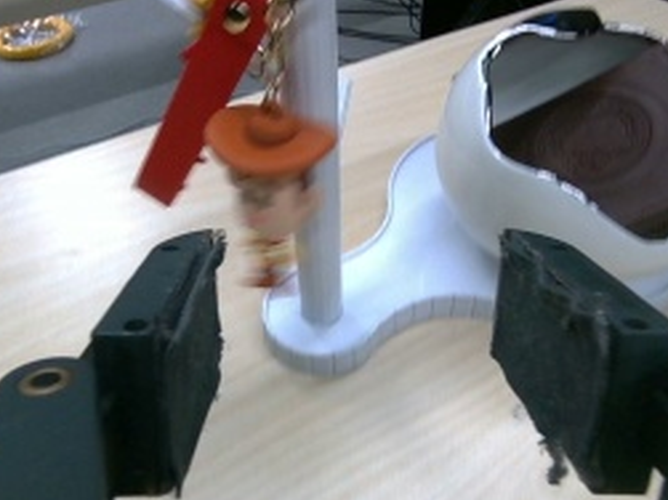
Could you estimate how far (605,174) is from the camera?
0.27 metres

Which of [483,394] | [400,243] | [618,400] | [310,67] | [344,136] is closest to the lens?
[618,400]

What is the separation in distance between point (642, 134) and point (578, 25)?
0.06 metres

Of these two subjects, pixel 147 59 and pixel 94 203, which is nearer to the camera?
pixel 94 203

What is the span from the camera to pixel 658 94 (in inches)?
10.71

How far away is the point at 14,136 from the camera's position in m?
1.44

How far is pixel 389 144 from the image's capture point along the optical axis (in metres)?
0.41

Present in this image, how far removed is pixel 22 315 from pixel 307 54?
0.22 m

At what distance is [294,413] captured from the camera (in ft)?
0.84

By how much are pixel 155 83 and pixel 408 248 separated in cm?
150.9

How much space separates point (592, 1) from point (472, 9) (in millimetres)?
971

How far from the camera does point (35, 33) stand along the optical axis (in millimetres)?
1767

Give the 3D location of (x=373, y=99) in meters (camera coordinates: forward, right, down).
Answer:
(0.450, 0.031, -0.118)

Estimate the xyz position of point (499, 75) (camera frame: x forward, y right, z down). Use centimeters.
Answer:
(28.0, 8.0, -8.5)

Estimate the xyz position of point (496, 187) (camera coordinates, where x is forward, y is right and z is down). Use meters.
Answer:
(0.252, 0.070, -0.027)

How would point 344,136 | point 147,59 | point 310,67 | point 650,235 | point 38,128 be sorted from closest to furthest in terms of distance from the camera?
1. point 310,67
2. point 650,235
3. point 344,136
4. point 38,128
5. point 147,59

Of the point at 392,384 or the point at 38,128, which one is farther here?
the point at 38,128

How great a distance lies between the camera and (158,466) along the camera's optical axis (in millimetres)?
75

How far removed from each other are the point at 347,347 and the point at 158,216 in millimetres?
156

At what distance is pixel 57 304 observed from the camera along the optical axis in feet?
0.98

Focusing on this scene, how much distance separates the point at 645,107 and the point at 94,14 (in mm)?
2106

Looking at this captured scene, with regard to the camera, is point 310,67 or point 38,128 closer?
point 310,67

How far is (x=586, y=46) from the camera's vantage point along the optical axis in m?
0.28
